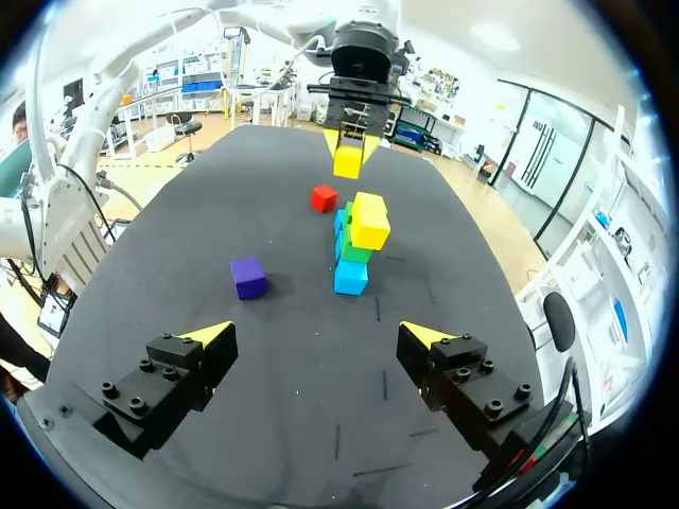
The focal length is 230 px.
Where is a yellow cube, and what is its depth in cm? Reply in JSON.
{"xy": [371, 228], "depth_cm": 20.5}
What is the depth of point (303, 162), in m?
0.479
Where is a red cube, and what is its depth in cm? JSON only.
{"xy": [324, 196], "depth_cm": 34.1}
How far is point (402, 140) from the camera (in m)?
3.475
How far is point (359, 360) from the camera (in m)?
0.197
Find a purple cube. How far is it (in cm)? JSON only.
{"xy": [248, 273], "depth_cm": 21.1}
